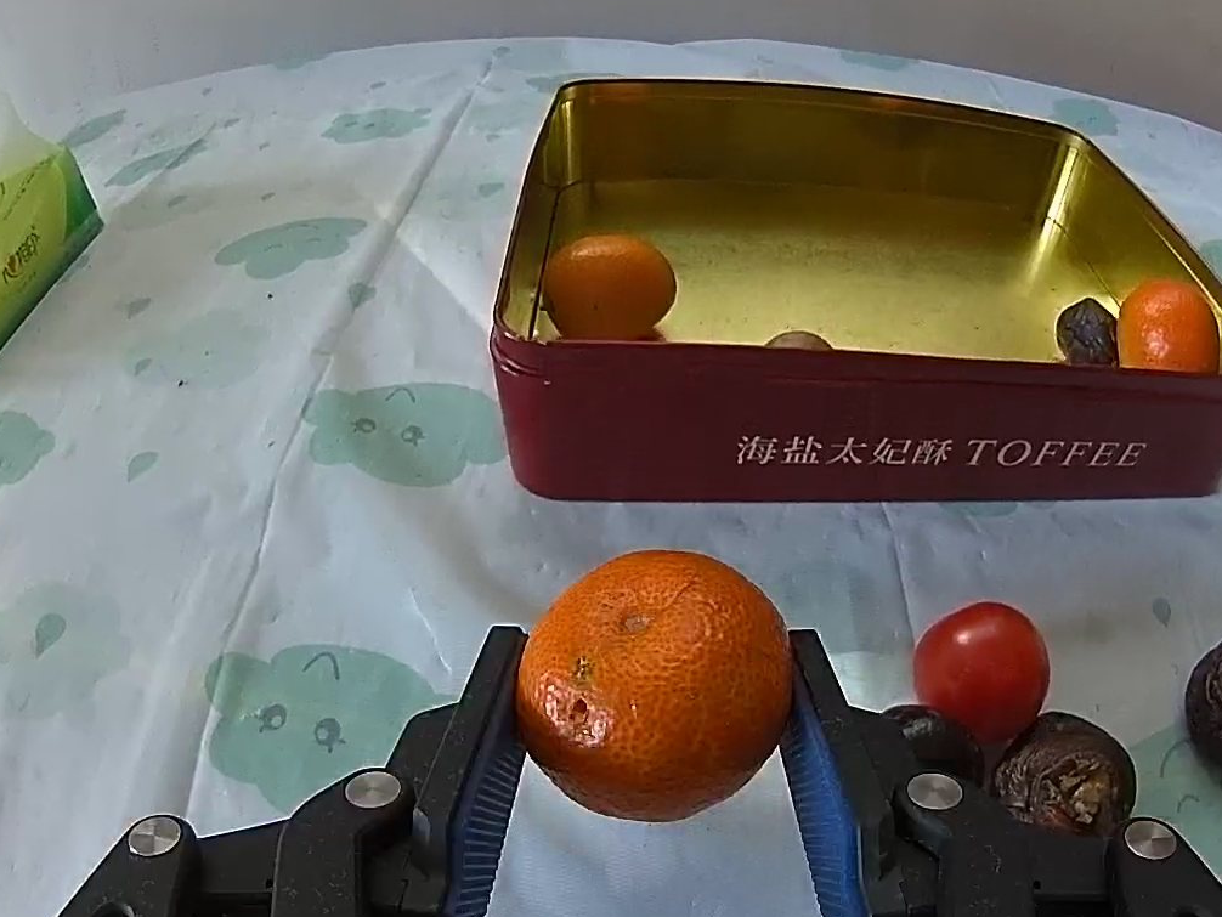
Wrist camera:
If the robot picked up the red toffee tin at (876, 445), it would carry it to the mandarin by moving it to the left in the frame.
To reach the mandarin, the red tomato at (982, 672) would have to move horizontally in the image, toward the left.
Pushing the red tomato at (982, 672) to the mandarin moves it, in depth from the camera, closer
Vertical direction of the red toffee tin at (876, 445) from the mandarin in the frame: up
The depth of the red toffee tin at (876, 445) relative to the mandarin, from the camera's perspective: farther.
The way the red toffee tin at (876, 445) must go, vertically in the frame, to land at the red tomato at (982, 672) is down.
